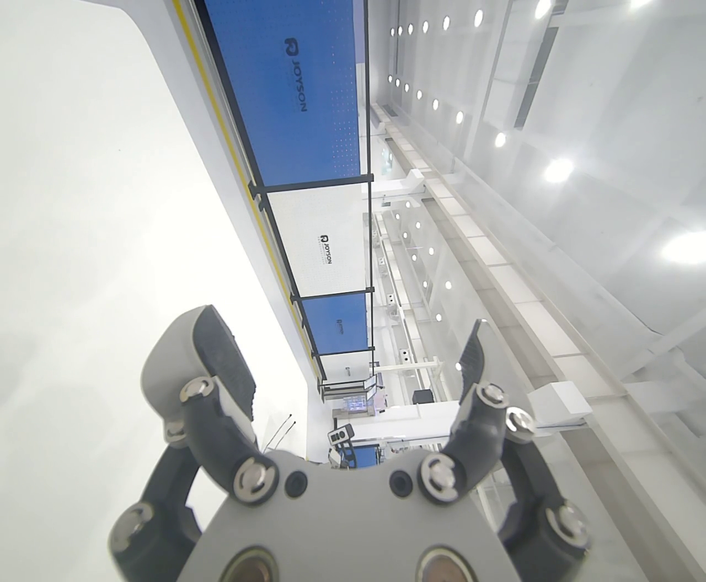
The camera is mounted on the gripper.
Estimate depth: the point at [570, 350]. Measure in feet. Around 10.3 ft.
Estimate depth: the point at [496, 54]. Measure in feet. Around 11.4 ft.
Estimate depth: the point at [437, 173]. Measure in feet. Around 17.2 ft.
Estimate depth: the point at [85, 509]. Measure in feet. Around 0.6 ft.
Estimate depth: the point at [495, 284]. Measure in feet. Around 12.7 ft.
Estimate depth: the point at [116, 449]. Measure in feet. Around 0.7 ft.
